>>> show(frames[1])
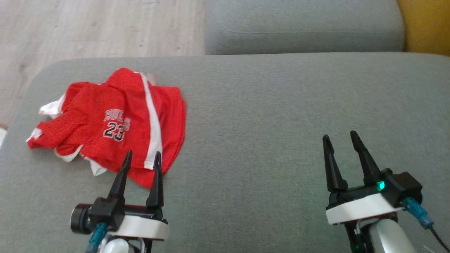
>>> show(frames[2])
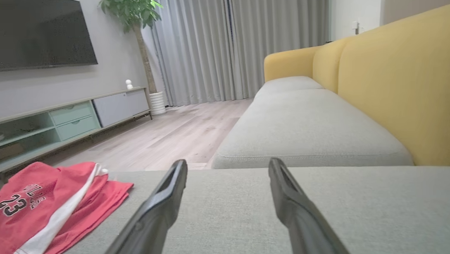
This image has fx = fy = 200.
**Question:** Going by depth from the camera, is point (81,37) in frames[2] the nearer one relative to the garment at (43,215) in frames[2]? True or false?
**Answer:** False.

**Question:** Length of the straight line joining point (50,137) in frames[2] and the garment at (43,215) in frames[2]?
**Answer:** Around 2.05 metres.

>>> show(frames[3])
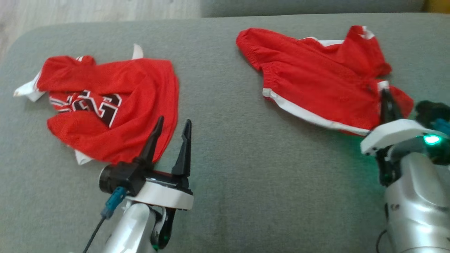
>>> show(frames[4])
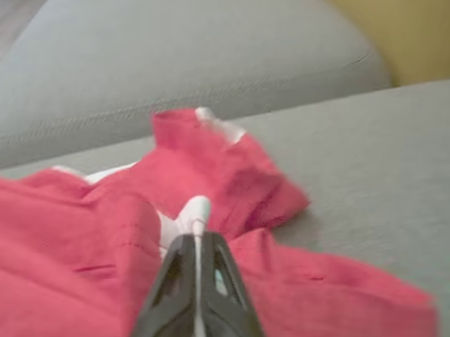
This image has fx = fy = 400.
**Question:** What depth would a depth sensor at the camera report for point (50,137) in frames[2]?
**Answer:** Around 1.86 metres.

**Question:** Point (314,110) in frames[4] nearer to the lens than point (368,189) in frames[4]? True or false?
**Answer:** False.

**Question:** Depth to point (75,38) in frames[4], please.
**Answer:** Around 0.58 metres.

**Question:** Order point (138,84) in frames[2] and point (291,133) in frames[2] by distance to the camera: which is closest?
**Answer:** Point (291,133) in frames[2].

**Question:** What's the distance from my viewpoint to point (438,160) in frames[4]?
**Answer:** Around 0.24 metres.

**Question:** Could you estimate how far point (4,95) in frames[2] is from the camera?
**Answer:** Around 1.74 metres.

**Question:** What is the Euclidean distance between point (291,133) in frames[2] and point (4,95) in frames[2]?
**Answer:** Around 2.43 metres.

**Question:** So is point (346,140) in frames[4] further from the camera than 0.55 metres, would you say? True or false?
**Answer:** False.

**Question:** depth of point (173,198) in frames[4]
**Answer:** Around 0.21 metres.

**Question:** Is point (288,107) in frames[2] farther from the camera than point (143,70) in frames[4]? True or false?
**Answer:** True.

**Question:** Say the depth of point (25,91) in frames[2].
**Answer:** Around 1.91 metres.

